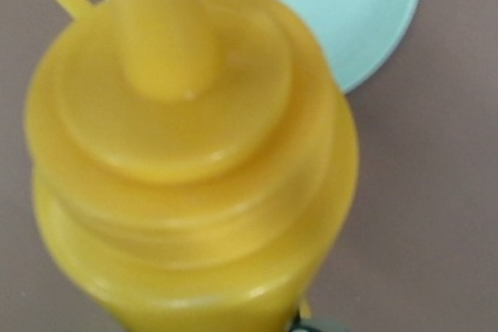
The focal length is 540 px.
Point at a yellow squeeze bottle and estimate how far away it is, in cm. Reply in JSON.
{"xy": [190, 129], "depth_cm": 6.2}
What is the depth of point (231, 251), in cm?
6.5
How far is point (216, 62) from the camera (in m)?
0.064
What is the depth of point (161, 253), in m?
0.063
